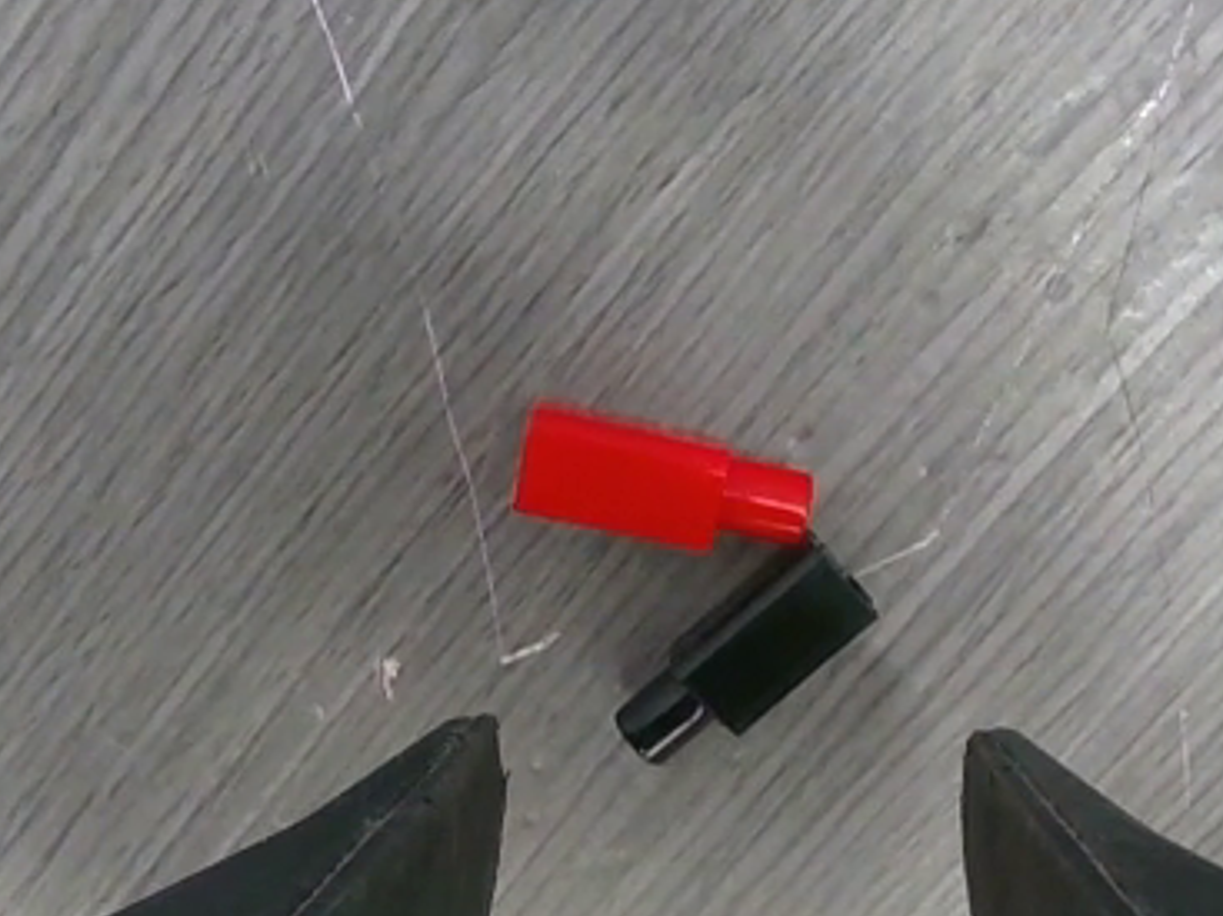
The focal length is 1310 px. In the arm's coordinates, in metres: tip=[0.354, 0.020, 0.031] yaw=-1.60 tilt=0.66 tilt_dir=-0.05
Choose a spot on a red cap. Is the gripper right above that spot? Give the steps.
Red cap: at (638, 481)
Going straight down, the gripper lands at: (730, 734)
Offset right in the picture ≈ -0.011 m
Offset up in the picture ≈ 0.031 m
Picture right, in the arm's axes = (cos(yaw), sin(yaw)) = (cos(-1.60), sin(-1.60)) = (-0.029, -1.000)
Picture up, in the arm's axes = (-sin(yaw), cos(yaw)) = (1.000, -0.029)
Move = offset right × picture right + offset up × picture up = -0.011 × (-0.029, -1.000) + 0.031 × (1.000, -0.029) = (0.031, 0.010) m
Goal = tip + move = (0.354, 0.020) + (0.031, 0.010) = (0.385, 0.030) m
Length of the move = √(0.031² + 0.010²) = 0.033 m
Lined up (within 0.02 m)? 0.033 ≥ 0.02, so no
